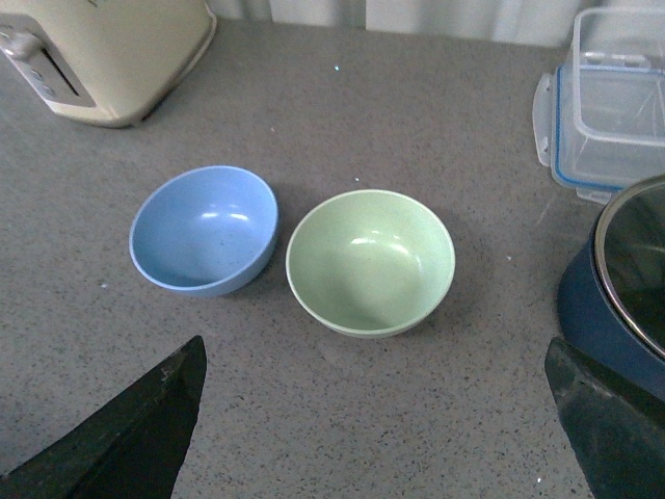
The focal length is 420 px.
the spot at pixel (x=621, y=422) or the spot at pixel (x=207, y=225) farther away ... the spot at pixel (x=207, y=225)
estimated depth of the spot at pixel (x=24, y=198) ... 48.5 centimetres
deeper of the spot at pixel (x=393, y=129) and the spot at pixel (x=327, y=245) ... the spot at pixel (x=393, y=129)
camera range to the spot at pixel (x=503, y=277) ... 37.1 centimetres
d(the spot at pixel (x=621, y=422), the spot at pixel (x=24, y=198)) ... 59.3 centimetres
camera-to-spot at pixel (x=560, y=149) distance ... 41.8 centimetres
